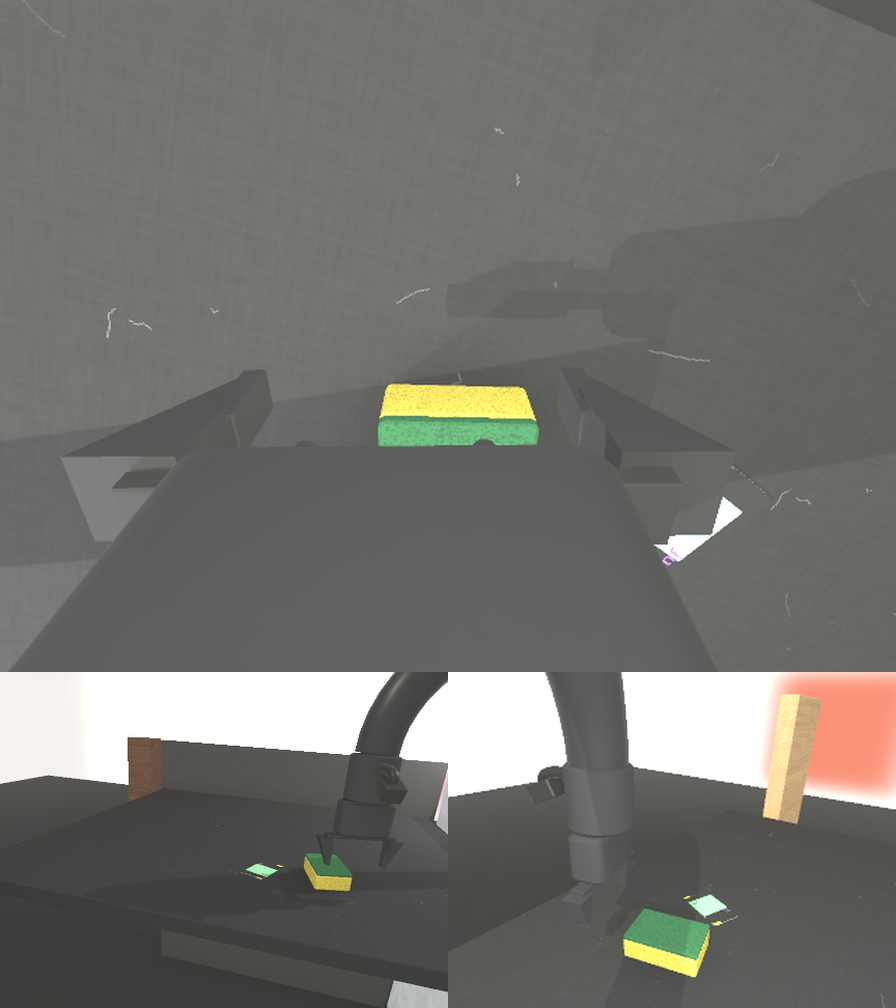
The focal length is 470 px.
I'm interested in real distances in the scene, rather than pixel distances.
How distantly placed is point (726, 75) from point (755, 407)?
14.8cm

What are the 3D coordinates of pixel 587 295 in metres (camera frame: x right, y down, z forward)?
(0.060, -0.018, 0.204)

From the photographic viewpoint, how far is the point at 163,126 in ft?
0.576

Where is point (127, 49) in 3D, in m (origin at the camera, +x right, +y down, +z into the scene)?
(-0.113, -0.101, 0.166)

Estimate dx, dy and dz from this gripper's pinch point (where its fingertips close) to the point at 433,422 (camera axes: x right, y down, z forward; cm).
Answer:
(0.4, 1.8, 4.3)

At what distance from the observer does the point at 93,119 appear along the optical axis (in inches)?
6.87

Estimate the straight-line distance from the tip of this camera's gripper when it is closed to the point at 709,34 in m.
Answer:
0.163

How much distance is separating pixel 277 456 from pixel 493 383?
146 millimetres

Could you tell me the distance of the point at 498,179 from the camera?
0.185 meters

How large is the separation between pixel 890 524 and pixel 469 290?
0.265 m

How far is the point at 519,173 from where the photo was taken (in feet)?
0.605

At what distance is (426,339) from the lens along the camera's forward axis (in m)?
0.210

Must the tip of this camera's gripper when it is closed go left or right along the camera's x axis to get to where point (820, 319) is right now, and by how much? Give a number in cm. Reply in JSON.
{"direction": "right", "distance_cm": 17.6}

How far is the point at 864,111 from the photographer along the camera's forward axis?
0.179 metres

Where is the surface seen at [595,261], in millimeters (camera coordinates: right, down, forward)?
(62, -31, 198)

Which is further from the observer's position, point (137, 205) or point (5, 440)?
point (5, 440)

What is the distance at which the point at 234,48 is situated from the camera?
0.547ft

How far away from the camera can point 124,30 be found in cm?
16.4

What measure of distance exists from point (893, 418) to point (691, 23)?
210 mm

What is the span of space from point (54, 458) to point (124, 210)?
0.133 meters

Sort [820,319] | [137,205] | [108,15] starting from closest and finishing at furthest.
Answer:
[108,15] → [137,205] → [820,319]

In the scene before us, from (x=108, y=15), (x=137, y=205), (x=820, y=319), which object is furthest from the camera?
(x=820, y=319)

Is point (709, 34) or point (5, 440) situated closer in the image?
point (709, 34)

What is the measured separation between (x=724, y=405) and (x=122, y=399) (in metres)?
0.282

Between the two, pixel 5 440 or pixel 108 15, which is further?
pixel 5 440

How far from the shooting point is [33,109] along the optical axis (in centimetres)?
17.3

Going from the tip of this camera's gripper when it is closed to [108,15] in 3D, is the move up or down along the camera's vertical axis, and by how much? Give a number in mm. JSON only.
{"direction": "up", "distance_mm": 127}
